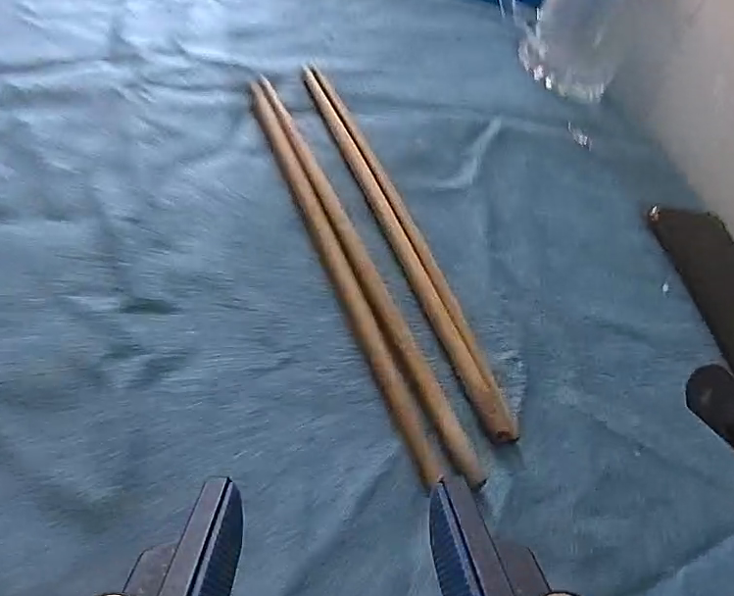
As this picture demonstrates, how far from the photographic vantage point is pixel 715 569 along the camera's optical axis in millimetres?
209

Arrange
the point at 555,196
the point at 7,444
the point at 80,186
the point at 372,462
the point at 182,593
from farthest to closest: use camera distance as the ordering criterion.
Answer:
1. the point at 555,196
2. the point at 80,186
3. the point at 372,462
4. the point at 7,444
5. the point at 182,593

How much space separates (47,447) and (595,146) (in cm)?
38.5

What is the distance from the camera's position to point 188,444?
181 mm

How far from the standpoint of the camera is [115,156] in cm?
25.2

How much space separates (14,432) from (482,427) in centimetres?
16.6

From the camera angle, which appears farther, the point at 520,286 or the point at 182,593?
the point at 520,286

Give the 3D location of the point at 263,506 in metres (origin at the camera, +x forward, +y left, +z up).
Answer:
(0.176, 0.032, -0.064)

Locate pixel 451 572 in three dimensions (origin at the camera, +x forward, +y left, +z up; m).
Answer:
(0.090, -0.014, -0.044)

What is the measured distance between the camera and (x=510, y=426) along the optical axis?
21.9 cm

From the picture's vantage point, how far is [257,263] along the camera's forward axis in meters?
0.238

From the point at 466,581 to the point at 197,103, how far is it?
27.6 cm

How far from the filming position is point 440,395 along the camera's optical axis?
21.9cm

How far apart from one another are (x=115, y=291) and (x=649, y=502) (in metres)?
0.228

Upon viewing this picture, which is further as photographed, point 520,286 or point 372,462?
point 520,286

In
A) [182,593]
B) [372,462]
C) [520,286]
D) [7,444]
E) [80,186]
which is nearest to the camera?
[182,593]

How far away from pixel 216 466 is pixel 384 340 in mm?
84

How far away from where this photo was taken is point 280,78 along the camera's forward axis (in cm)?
33.1

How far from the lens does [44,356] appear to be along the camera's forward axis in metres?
0.183

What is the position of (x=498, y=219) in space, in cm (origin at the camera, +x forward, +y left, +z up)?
(30.5, -6.8, 4.1)

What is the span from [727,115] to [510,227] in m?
0.374

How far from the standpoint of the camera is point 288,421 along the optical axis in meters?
0.198
